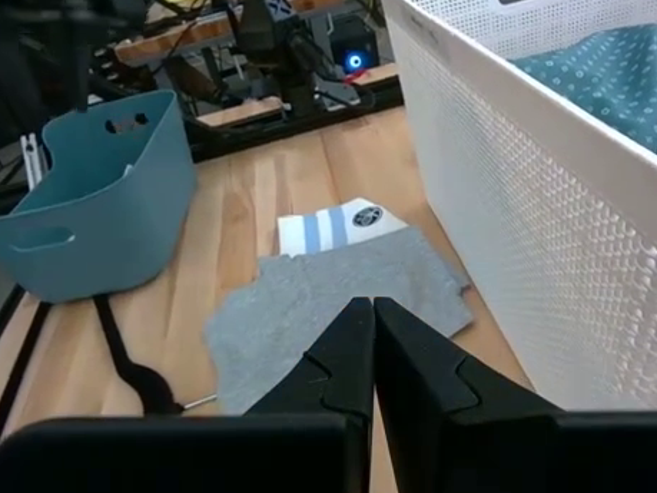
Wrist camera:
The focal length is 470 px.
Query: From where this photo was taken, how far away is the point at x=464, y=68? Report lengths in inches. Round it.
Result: 9 inches
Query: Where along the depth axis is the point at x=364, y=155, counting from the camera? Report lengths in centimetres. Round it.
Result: 60 centimetres
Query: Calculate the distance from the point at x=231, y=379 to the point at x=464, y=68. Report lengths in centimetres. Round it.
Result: 28 centimetres
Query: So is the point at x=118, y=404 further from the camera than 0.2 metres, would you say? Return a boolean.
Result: True
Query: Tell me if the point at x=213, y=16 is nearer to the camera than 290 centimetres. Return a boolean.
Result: True
